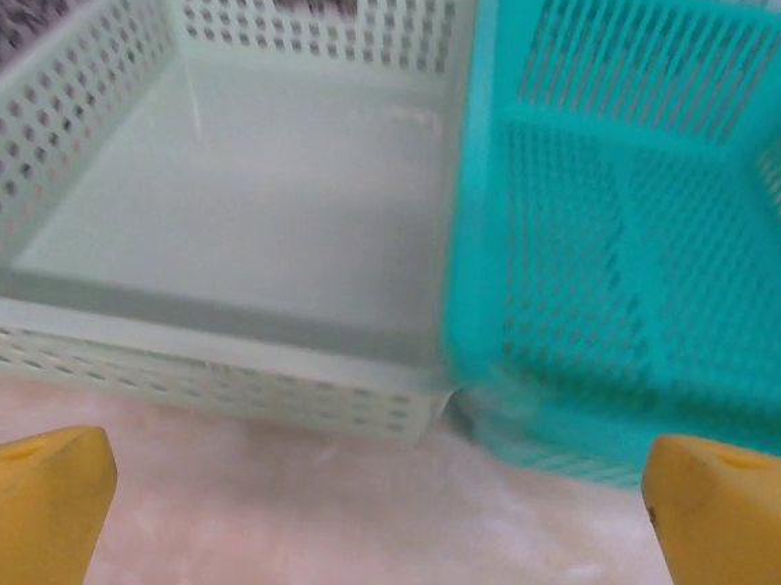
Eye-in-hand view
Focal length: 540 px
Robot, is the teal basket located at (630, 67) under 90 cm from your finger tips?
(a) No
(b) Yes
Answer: (b) Yes
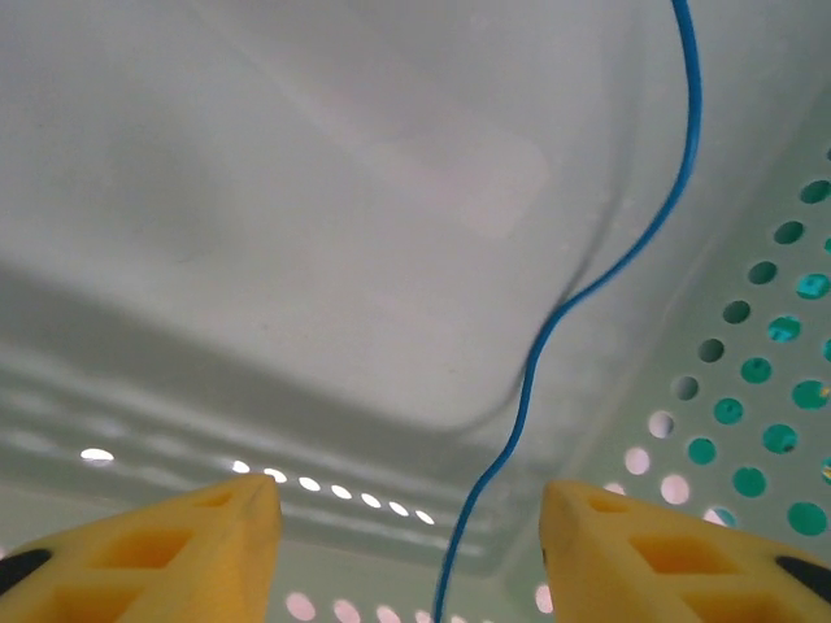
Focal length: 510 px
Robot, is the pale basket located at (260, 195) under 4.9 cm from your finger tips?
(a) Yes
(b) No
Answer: (b) No
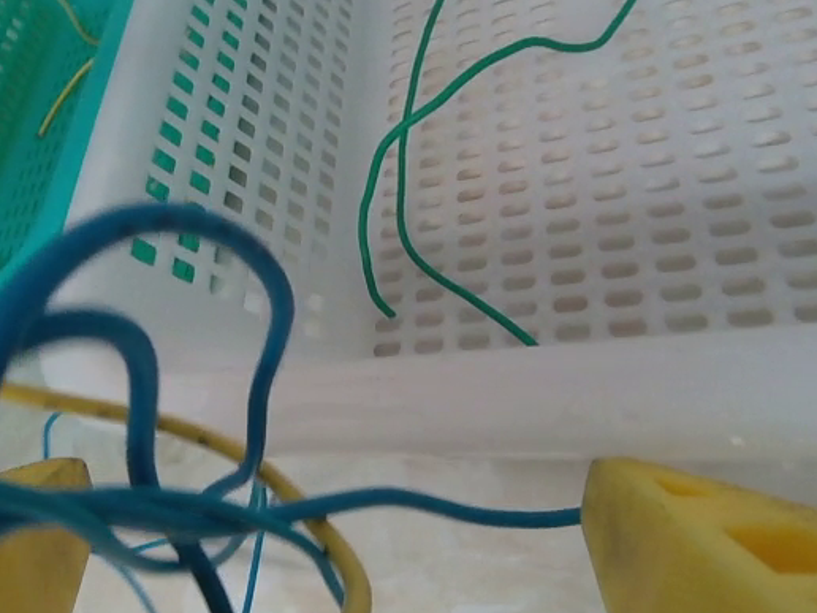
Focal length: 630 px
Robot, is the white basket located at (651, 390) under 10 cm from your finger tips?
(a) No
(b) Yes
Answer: (b) Yes
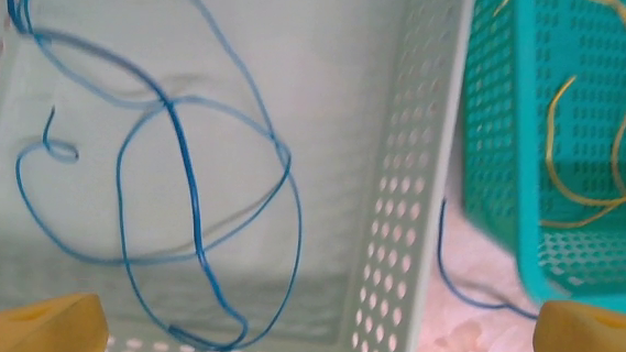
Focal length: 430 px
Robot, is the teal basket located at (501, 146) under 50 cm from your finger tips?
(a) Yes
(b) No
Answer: (a) Yes
